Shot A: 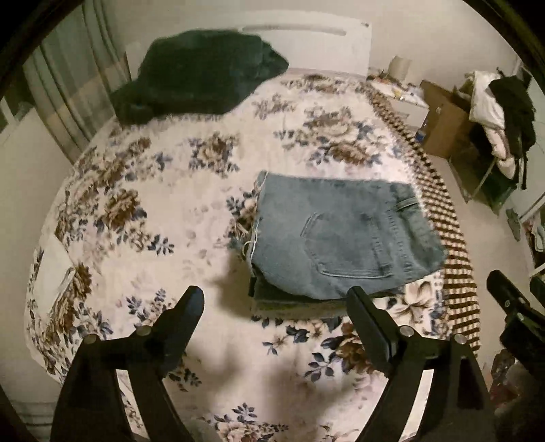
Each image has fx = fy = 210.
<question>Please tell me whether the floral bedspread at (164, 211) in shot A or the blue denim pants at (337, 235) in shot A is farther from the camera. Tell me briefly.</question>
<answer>The floral bedspread is farther.</answer>
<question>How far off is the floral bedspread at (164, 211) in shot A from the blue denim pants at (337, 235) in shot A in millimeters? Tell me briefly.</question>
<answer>They're about 504 mm apart.</answer>
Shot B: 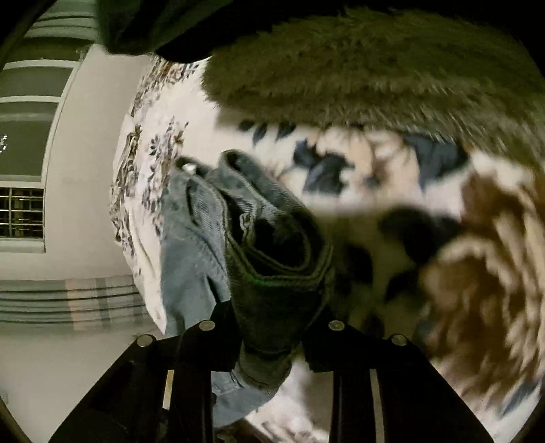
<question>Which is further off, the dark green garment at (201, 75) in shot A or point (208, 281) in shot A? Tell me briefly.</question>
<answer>Probably the dark green garment at (201, 75) in shot A.</answer>
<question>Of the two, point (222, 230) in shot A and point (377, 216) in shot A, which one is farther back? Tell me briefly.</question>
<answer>Farther: point (222, 230) in shot A</answer>
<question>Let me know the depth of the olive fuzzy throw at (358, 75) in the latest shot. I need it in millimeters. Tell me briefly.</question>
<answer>About 82 mm from the camera.</answer>
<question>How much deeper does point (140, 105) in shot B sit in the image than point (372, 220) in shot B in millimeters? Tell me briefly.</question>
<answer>Close to 474 mm.</answer>
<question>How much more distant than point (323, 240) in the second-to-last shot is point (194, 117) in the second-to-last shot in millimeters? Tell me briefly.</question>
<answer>About 491 mm.</answer>
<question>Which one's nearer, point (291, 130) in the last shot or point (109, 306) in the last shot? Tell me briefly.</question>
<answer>Point (291, 130) in the last shot.</answer>
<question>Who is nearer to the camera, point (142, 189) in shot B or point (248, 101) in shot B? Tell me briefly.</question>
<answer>I'd say point (248, 101) in shot B.</answer>
